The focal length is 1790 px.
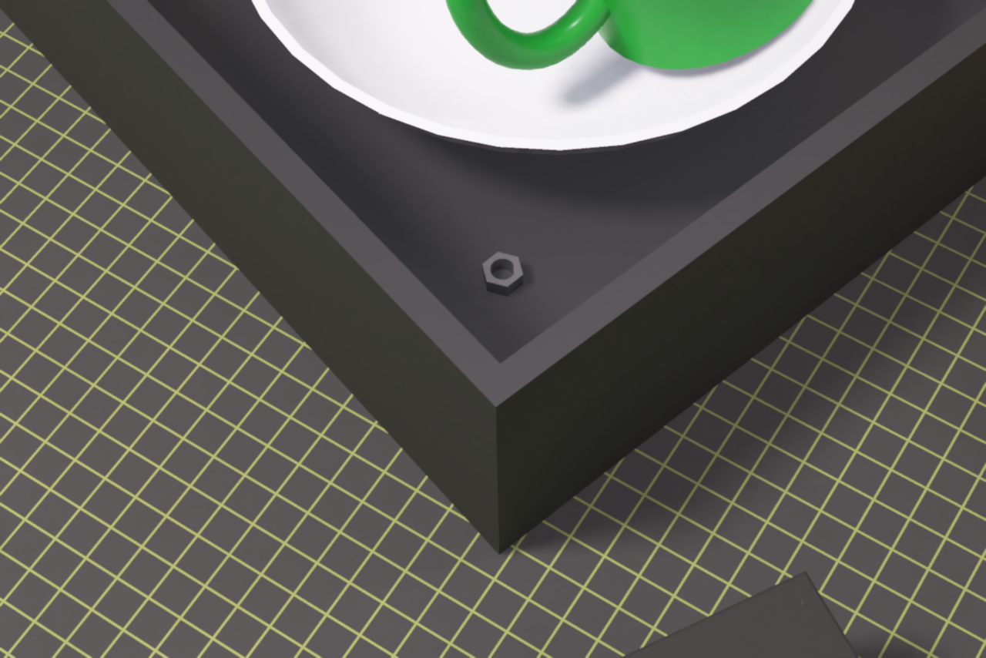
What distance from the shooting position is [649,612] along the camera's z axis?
423 mm

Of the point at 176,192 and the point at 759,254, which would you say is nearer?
the point at 759,254

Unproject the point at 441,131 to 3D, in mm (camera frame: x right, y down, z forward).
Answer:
(-13, -49, 442)

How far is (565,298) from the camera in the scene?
46.5 centimetres

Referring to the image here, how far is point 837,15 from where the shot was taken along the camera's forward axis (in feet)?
1.509

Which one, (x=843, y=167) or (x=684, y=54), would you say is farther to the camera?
(x=684, y=54)

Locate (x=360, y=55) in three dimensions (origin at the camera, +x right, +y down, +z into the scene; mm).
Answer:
(-36, -75, 489)

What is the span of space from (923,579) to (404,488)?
0.127 meters

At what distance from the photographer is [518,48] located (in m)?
0.460

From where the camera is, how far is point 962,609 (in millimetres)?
423

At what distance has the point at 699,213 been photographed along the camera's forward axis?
478mm

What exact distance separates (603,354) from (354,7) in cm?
16.4

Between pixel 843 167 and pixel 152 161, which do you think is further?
pixel 152 161

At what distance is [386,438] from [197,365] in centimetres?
5.4

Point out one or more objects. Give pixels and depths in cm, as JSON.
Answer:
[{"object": "nut", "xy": [502, 264], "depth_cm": 46.8}]

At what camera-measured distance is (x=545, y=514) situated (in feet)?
1.423

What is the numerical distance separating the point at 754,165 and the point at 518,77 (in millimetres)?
70

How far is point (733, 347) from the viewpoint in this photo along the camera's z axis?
0.443 metres
